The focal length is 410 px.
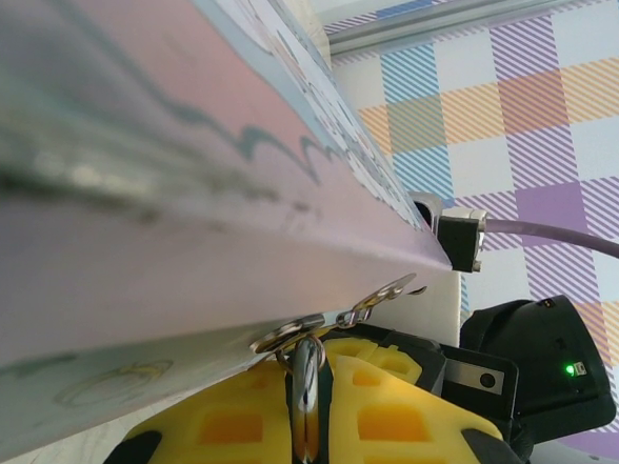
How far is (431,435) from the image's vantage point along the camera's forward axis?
0.222 ft

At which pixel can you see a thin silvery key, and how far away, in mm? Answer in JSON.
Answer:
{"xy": [306, 390], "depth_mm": 75}

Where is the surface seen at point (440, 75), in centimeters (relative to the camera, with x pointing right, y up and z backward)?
(21.5, 25.8, -67.6)

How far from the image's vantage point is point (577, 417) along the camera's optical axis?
0.728 ft

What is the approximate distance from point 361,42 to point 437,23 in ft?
0.404

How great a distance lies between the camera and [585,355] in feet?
0.704

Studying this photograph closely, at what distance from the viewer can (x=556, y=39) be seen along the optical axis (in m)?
0.626

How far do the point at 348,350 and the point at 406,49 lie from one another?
65.8cm

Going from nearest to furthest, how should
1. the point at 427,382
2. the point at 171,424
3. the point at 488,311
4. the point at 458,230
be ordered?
the point at 171,424 < the point at 427,382 < the point at 458,230 < the point at 488,311

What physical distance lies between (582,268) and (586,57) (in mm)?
315

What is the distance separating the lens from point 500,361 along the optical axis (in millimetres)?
178

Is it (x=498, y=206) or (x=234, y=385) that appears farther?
(x=498, y=206)

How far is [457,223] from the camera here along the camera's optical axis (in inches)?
6.91

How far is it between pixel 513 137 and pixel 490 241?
165 mm

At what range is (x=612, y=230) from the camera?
582mm

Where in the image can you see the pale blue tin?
(134, 164)

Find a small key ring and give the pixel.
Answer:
(315,345)

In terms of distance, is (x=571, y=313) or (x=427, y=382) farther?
(x=571, y=313)

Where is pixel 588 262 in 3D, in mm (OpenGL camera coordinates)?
(399, -44, -587)

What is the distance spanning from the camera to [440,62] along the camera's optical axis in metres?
0.677
